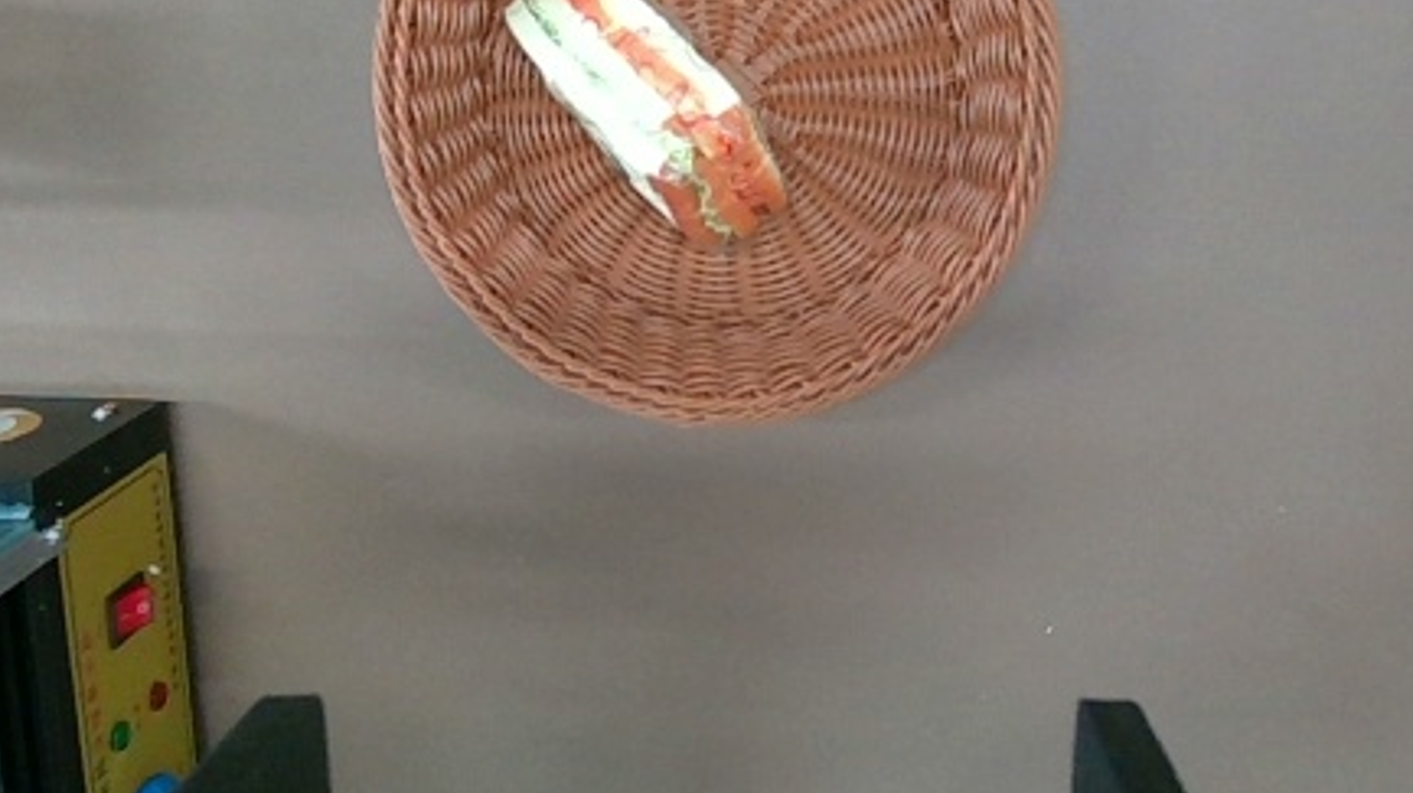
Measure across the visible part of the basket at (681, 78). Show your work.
Actual span ~ 29.1 cm
Opposite edges: (376, 78), (1058, 78)
Span in the image = 1058 - 376 = 682 px
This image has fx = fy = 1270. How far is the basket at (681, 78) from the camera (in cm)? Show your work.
Distance from the camera = focal length * actual span / span in the image = 1270 * 29.1 / 682 = 54.2 cm
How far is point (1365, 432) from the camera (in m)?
0.630
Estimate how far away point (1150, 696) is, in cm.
66.4
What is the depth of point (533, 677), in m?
0.664
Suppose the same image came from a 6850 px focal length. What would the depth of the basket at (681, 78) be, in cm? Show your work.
Distance from the camera = focal length * actual span / span in the image = 6850 * 29.1 / 682 = 292.3 cm
